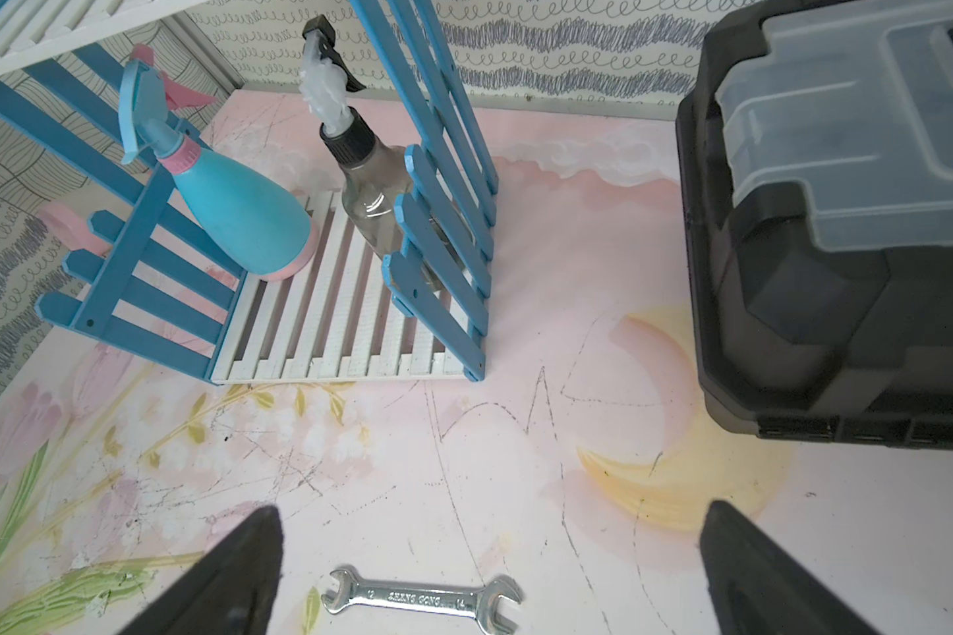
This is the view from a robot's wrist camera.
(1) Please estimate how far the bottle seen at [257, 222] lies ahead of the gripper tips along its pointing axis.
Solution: Around 333 millimetres
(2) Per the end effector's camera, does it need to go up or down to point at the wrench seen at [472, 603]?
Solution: Down
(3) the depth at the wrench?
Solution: Around 303 millimetres
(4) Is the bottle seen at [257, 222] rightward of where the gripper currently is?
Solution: No
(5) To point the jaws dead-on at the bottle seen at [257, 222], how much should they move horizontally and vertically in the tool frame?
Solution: Left 220 millimetres, down 56 millimetres
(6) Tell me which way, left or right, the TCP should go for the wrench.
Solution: Left
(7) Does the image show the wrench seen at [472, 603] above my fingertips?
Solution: No
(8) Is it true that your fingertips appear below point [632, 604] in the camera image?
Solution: No
